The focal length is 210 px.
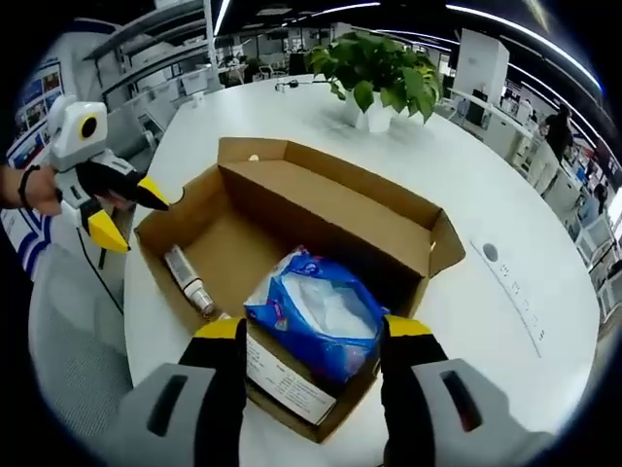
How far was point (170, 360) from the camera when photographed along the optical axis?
16.8cm

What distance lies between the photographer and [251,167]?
271 millimetres

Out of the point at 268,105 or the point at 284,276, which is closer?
the point at 284,276

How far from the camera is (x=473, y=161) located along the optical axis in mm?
450

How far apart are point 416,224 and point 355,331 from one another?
190mm

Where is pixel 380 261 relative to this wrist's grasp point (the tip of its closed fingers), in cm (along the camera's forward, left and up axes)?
(4.4, -4.9, 2.8)

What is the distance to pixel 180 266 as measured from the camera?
218 millimetres

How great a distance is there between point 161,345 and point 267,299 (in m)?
0.17

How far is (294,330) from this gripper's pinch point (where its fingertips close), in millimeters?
49

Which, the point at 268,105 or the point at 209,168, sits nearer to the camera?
the point at 209,168

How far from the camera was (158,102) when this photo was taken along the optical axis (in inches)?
27.96

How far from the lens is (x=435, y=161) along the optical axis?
0.42 metres

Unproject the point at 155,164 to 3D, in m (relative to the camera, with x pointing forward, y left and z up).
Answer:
(0.462, 0.468, 0.195)

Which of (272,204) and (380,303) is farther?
(272,204)

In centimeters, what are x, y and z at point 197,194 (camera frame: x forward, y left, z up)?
(24.8, 15.6, 4.9)

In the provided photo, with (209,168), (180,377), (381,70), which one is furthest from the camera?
(381,70)

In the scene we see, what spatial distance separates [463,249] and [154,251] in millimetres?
347

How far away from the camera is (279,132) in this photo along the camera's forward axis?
50.9 cm

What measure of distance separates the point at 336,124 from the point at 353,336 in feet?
1.84

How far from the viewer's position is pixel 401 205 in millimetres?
283

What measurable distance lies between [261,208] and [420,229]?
0.708 feet

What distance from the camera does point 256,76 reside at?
3786 millimetres

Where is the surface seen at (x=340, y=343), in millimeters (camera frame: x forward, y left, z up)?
(146, -23, -92)

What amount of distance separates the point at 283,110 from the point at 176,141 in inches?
15.76

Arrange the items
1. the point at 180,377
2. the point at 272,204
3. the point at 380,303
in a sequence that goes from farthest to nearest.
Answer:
the point at 272,204 > the point at 380,303 > the point at 180,377

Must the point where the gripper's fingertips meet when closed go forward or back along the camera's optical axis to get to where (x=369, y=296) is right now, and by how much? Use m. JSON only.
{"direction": "forward", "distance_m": 0.040}

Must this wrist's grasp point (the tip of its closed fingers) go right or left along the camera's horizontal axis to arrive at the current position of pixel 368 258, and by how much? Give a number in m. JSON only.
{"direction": "right", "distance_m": 0.040}
